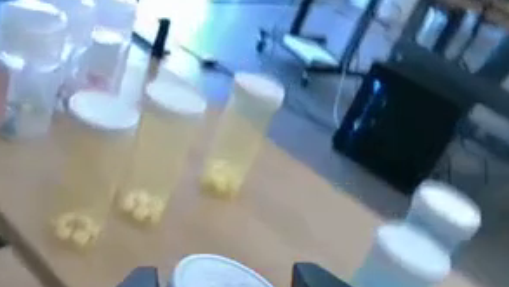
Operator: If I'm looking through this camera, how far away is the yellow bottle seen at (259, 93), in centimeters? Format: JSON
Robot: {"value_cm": 26.9}
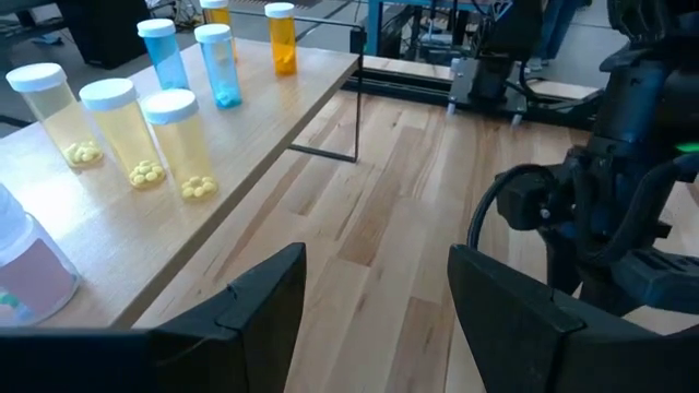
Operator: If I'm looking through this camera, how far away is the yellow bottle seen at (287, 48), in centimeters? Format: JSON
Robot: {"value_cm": 34.2}
